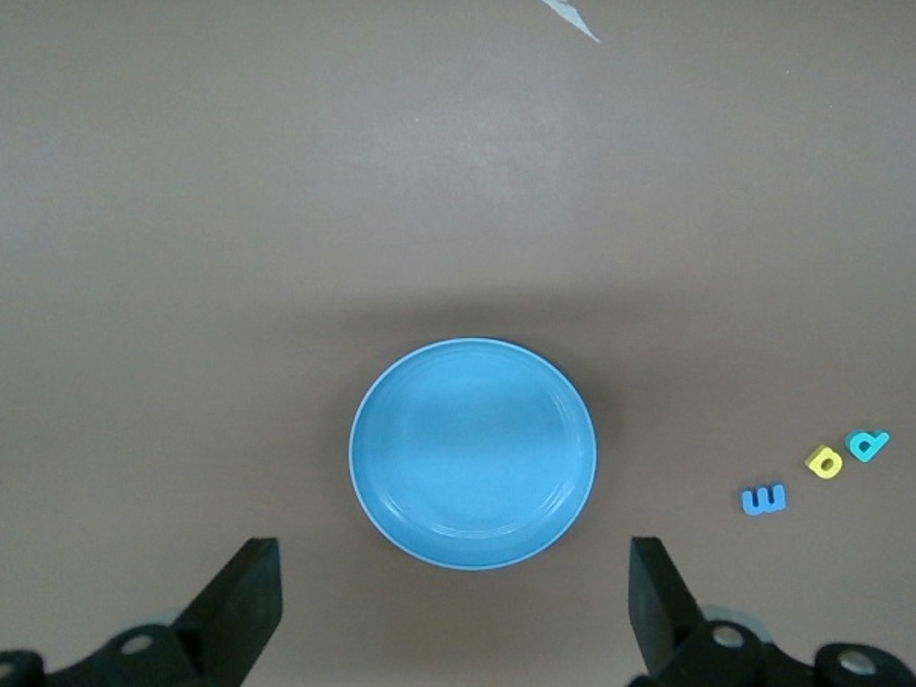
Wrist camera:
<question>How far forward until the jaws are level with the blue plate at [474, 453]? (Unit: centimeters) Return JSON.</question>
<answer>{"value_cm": 32.2}</answer>
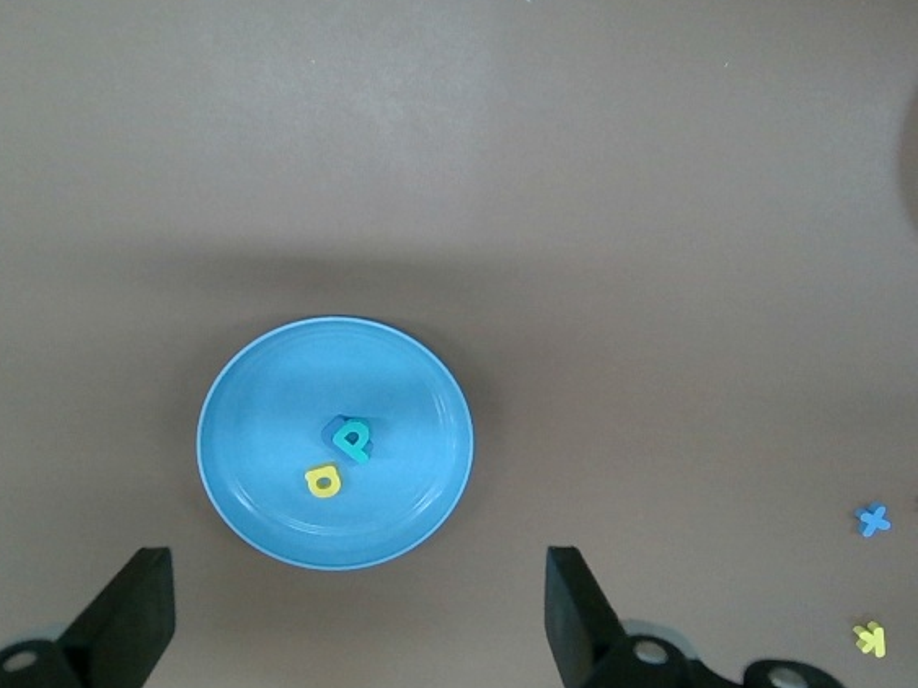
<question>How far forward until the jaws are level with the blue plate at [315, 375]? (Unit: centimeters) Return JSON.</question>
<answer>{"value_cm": 29.6}</answer>
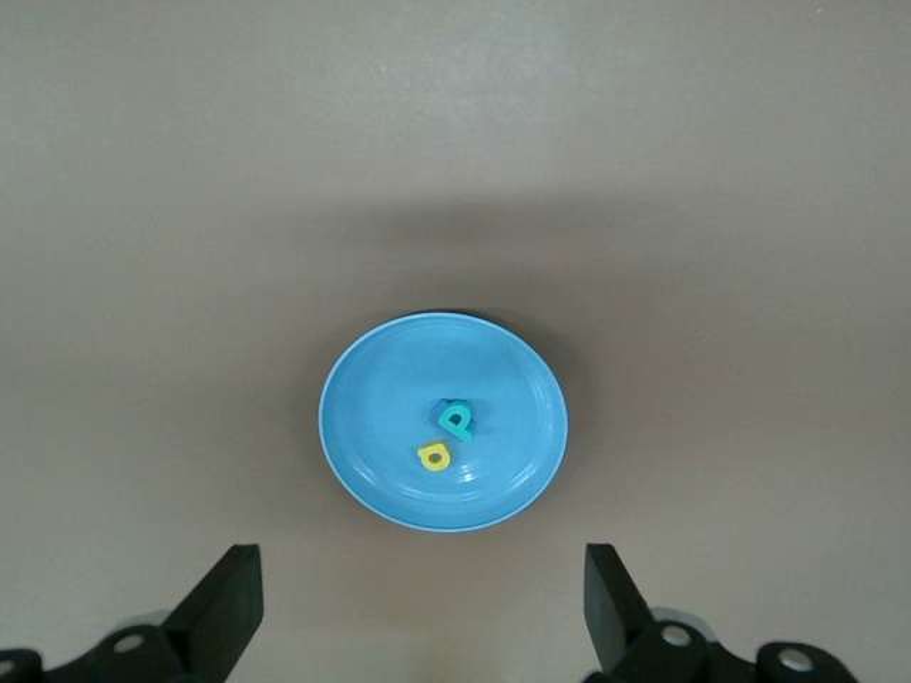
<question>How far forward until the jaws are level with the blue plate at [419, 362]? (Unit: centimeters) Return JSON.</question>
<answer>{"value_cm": 27.7}</answer>
